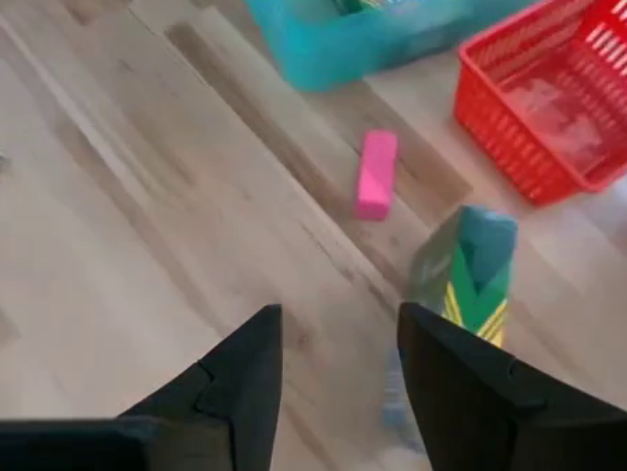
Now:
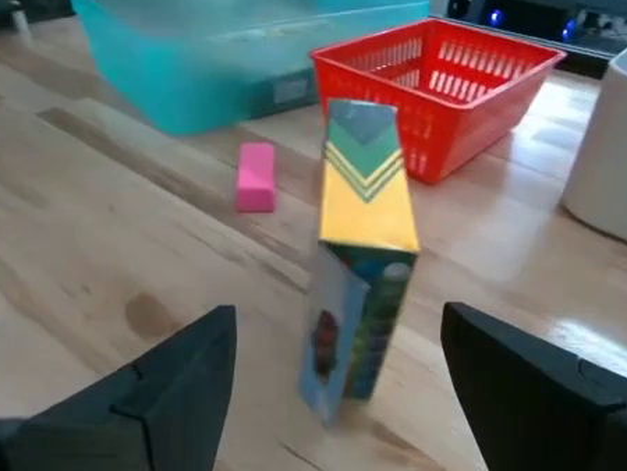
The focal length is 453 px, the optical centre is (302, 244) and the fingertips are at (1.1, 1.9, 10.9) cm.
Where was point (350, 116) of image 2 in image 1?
[477, 241]
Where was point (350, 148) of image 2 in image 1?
[465, 296]
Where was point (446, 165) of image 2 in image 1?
[556, 202]
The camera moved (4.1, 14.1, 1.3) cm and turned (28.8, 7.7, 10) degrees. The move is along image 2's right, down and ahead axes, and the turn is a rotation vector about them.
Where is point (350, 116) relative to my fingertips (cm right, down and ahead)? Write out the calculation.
Match in image 1: (477, 241)
Lens distortion: small
Corrected for the turn = (477, 241) rotated by (-28.8, -7.7, -10) degrees = (443, 453)
Disparity in y = 453 - 116 = 337 px
Pixels from centre = 453 - 244 = 209 px
Depth = (focal length * move down - pixels from centre * move ahead) / disparity = (453 * 14.1 - 209 * 1.3) / 337 = (6387.3 - 271.7) / 337 = 6115.6 / 337 = 18.1 cm
Right of the camera = (x - centre x) * depth / focal length = (350 - 302) * 18.1 / 453 = 1.9 cm
Down from the camera = (y - centre y) * depth / focal length = (116 - 244) * 18.1 / 453 = -5.1 cm
Offset = (right, down, depth) - fingertips = (1.9, -5.1, 18.1) - (1.1, 1.9, 10.9) = (0.8, -7.0, 7.2) cm
Between the fingers? no
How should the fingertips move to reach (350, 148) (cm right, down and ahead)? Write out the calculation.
Match in image 1: (465, 296)
Lens distortion: small
Corrected for the turn = (465, 296) rotated by (-28.8, -7.7, -10) degrees = (452, 523)
Disparity in y = 523 - 148 = 375 px
Pixels from centre = 523 - 244 = 279 px
Depth = (focal length * move down - pixels from centre * move ahead) / disparity = (453 * 14.1 - 279 * 1.3) / 375 = (6387.3 - 362.7) / 375 = 6024.6 / 375 = 16.1 cm
Right of the camera = (x - centre x) * depth / focal length = (350 - 302) * 16.1 / 453 = 1.7 cm
Down from the camera = (y - centre y) * depth / focal length = (148 - 244) * 16.1 / 453 = -3.4 cm
Offset = (right, down, depth) - fingertips = (1.7, -3.4, 16.1) - (1.1, 1.9, 10.9) = (0.6, -5.3, 5.2) cm
Between the fingers? no
